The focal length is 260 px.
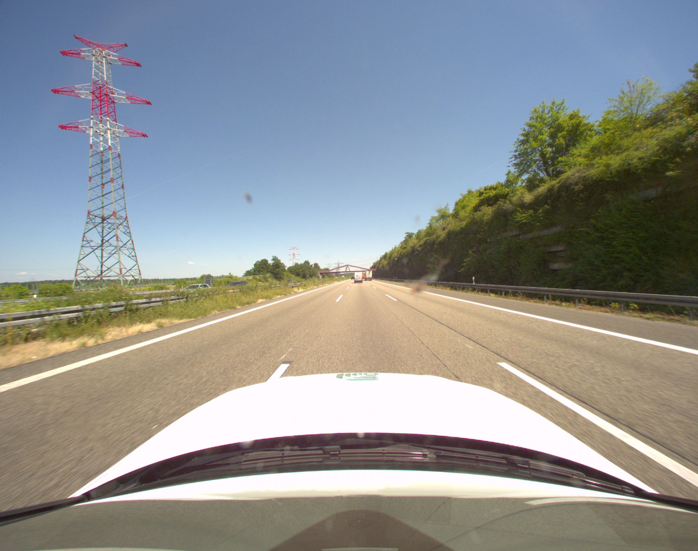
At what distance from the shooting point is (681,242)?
10200 millimetres

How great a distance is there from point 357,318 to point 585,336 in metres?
6.26

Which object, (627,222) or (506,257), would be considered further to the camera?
(506,257)

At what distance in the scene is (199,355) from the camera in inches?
205

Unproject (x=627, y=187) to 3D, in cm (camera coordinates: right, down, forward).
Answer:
(1375, -429, 1315)

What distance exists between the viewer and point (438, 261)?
4165cm

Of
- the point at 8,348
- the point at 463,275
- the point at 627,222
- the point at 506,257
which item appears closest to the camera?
the point at 8,348

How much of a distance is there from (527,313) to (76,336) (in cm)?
1427

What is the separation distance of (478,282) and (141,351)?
85.8 ft

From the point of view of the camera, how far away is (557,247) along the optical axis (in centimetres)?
1734

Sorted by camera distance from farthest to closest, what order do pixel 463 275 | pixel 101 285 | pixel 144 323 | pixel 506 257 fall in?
1. pixel 101 285
2. pixel 463 275
3. pixel 506 257
4. pixel 144 323

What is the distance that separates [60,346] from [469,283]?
1106 inches

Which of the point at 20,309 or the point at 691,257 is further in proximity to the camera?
the point at 691,257

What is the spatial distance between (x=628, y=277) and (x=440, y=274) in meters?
27.8

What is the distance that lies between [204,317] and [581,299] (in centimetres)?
1771

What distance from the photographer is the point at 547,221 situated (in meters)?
18.1

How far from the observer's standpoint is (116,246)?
62.7 metres

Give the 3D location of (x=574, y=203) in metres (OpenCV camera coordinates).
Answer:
(13.63, -4.29, 16.13)

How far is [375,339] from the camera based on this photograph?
6.30m

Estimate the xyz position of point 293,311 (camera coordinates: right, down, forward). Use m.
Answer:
(-2.77, 1.67, 11.89)

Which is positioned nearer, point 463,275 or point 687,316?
point 687,316

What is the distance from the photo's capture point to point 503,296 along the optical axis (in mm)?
16981

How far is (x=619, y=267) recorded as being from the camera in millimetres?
12359
